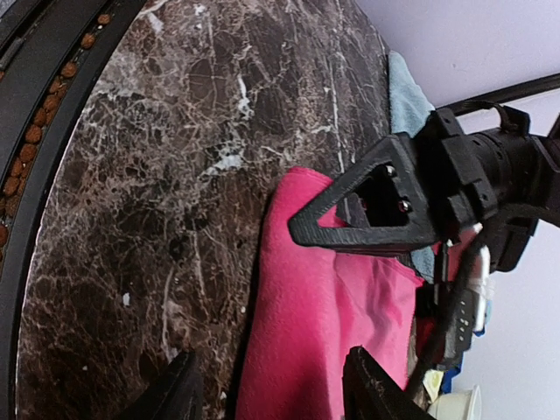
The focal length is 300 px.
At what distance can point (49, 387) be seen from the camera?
0.076m

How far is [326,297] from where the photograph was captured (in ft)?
0.484

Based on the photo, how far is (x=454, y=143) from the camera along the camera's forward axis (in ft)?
0.440

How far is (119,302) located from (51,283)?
0.095 ft

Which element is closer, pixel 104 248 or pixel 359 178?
pixel 104 248

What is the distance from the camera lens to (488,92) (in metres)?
0.626

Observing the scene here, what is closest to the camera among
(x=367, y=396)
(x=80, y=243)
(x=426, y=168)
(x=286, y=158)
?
(x=367, y=396)

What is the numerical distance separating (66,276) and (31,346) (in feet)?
0.101

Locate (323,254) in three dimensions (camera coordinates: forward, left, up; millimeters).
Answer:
(153, -27, -22)

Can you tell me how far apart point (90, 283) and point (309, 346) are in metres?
0.101

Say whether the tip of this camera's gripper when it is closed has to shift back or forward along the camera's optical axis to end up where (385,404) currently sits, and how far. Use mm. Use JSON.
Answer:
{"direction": "back", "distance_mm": 34}

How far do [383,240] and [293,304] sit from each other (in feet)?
0.181

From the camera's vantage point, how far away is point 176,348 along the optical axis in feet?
0.393

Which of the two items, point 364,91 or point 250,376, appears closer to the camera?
point 250,376

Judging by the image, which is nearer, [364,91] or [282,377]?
[282,377]

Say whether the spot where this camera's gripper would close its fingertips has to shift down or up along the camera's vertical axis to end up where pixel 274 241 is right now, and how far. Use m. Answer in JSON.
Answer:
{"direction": "up", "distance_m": 0.036}

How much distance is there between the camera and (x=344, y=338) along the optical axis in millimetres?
180

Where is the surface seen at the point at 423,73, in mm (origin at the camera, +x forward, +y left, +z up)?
(622, -375, 337)

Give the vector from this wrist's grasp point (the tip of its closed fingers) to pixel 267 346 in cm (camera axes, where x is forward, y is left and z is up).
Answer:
(4.1, 0.3, -1.3)

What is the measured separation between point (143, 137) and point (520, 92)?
2.882 feet

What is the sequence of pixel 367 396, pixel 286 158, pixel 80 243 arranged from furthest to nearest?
pixel 286 158
pixel 80 243
pixel 367 396

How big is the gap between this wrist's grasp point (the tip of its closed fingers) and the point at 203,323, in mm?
51

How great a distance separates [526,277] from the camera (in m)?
0.477

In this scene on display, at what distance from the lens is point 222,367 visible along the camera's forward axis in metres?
0.135

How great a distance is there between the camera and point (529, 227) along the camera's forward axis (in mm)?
177

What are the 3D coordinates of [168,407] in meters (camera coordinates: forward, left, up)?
(0.063, 0.027, -0.050)

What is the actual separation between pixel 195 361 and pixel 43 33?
0.495 ft
